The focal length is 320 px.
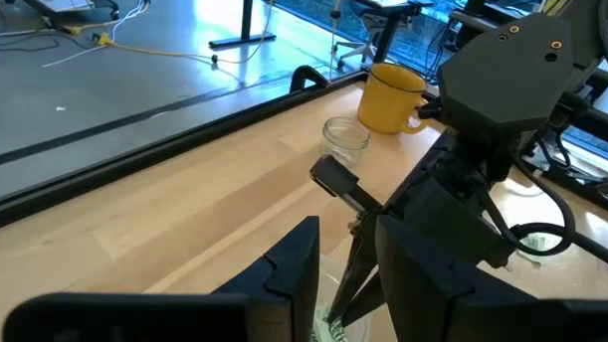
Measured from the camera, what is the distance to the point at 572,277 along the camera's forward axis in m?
0.421

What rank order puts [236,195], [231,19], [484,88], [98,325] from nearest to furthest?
[98,325] → [484,88] → [236,195] → [231,19]

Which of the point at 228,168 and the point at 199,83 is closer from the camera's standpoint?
the point at 228,168

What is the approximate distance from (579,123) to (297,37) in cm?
315.0

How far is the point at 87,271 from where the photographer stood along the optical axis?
29.6cm

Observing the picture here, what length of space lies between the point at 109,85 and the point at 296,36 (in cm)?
207.9

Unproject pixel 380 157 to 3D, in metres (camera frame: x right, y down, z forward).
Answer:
(0.129, -0.022, 0.540)

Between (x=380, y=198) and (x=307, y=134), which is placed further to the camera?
(x=307, y=134)

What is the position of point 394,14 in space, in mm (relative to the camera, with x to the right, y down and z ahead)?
(559, -966, 1972)

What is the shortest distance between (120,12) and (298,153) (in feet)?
10.975

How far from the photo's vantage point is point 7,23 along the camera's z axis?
8.046 feet

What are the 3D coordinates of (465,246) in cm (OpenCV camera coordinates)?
(9.9, 4.6, 19.4)

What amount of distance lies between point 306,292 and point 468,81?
0.174 m

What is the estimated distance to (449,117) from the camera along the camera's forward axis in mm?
208

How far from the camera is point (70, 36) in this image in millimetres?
2502

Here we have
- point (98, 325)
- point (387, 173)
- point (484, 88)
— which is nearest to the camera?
point (98, 325)

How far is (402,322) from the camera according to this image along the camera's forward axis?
0.266 ft

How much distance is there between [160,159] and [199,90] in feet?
6.699

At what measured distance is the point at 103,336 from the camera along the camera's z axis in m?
0.037

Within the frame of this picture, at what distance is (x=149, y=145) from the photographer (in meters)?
0.418

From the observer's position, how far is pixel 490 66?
0.626ft
